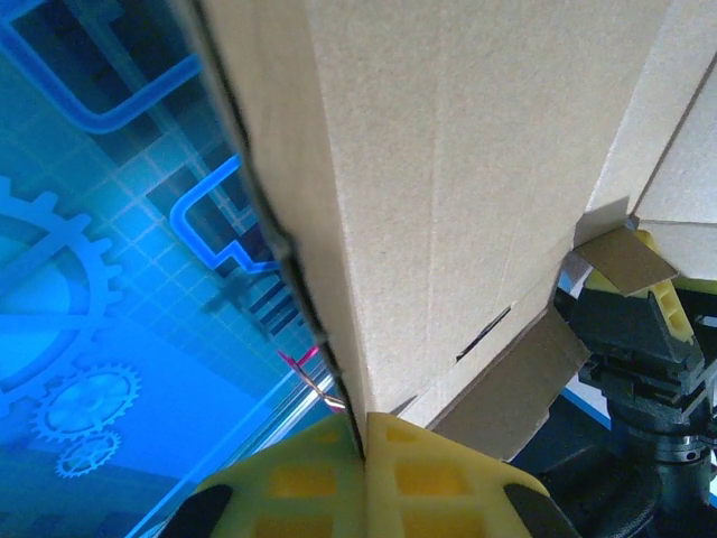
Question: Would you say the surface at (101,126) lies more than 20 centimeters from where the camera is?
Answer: Yes

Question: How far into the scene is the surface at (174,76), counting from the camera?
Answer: 40.2 centimeters

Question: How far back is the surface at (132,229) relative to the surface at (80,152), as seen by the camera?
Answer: 7.6 centimeters

